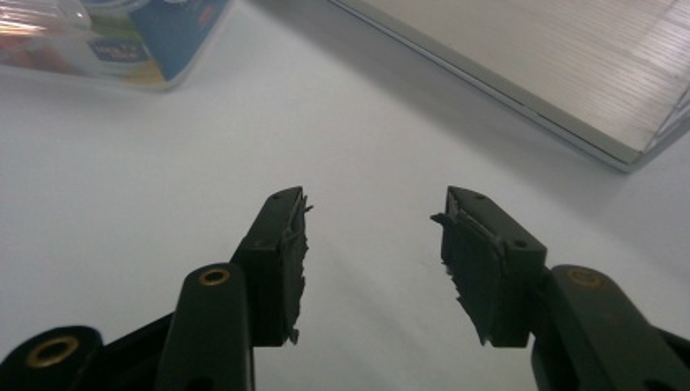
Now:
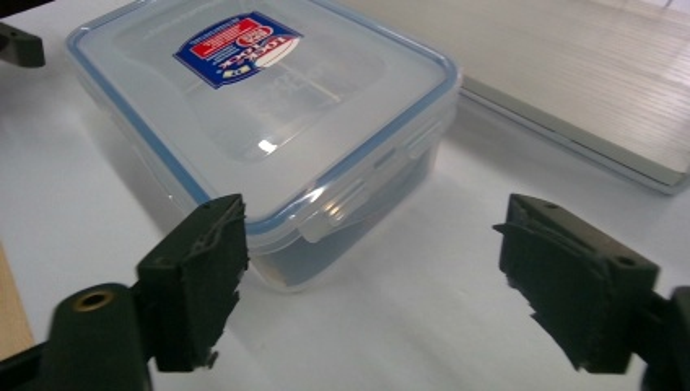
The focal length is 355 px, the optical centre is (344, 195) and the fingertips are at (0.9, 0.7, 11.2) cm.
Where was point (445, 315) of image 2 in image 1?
[402, 287]
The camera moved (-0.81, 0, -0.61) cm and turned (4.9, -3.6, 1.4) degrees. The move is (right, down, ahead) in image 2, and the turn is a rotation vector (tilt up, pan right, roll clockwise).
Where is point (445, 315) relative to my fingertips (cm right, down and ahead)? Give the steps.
Match in image 1: (402, 287)
Lens distortion: small
With the camera's turn undone = (402, 287) rotated by (-4.9, 3.6, -1.4) degrees = (430, 320)
Shift in x = 430 - 445 = -15 px
Pixels from centre = 430 - 344 = 86 px
Depth = (focal length · move right - pixels from centre · move ahead) / shift = (355 · (-0.81) - 86 · (-0.61)) / (-15) = (-287.55 - (-52.46)) / (-15) = -235.09 / (-15) = 15.7 cm
Right of the camera = (x - centre x) · depth / focal length = (445 - 344) · 15.7 / 355 = 4.5 cm
Down from the camera = (y - centre y) · depth / focal length = (315 - 195) · 15.7 / 355 = 5.3 cm
From the fingertips = (right, down, depth) - fingertips = (4.5, 5.3, 15.7) - (0.9, 0.7, 11.2) = (3.6, 4.6, 4.5) cm
Between the fingers? no
